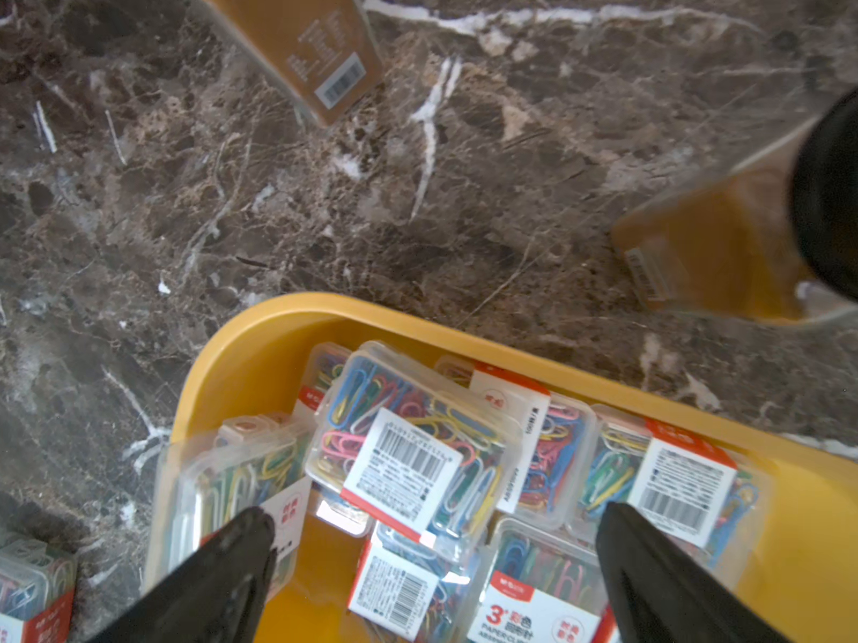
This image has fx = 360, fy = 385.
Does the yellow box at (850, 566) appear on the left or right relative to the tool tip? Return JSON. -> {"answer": "right"}
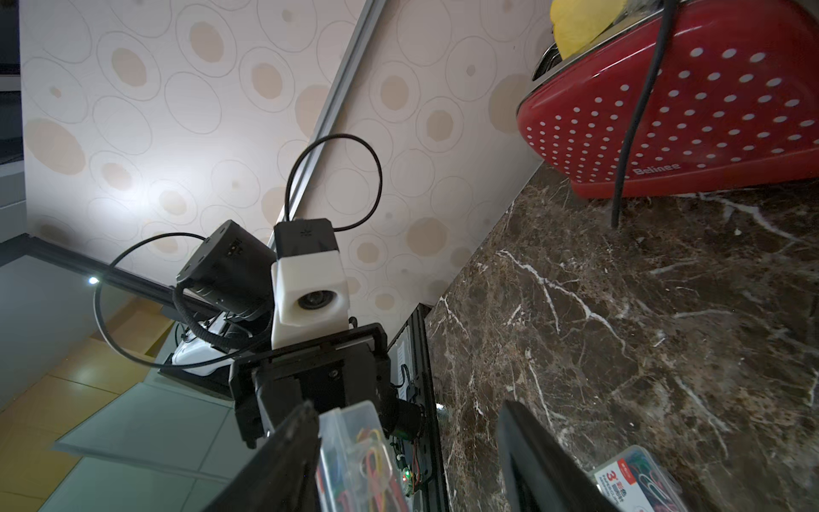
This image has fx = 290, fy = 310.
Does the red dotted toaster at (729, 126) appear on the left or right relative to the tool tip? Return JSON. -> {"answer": "right"}
